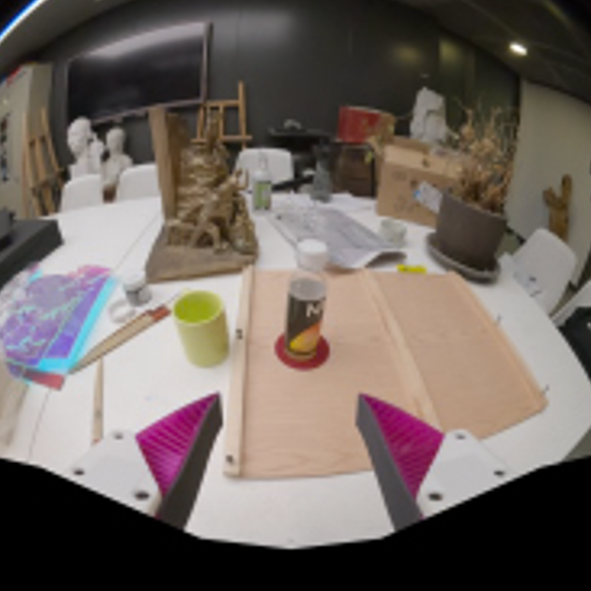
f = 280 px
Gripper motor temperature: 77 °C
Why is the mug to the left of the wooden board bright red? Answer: It's yellow-green, not red.
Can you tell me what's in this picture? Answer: A robot gripper reaches over a white table in an art-studio-like room, with a clear bottle on a wooden board, a mug, a sculpture and a potted plant around it.
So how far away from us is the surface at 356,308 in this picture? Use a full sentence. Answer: Looking through the camera, the surface at 356,308 is about 56.3cm away.
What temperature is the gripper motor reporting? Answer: 77 °C
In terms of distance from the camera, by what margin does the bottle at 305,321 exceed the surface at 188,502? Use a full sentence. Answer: From the camera, the bottle at 305,321 is more distant than the surface at 188,502 by 32.1cm.
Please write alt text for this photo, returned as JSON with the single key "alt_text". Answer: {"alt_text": "View past two gripper fingers of a cluttered white table holding a wooden board, a mug, a brown sculpture and a plant in a pot."}
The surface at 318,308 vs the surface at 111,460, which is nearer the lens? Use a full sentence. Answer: Weighing the surface at 318,308 against the surface at 111,460 for camera distance, the nearer is the surface at 111,460.
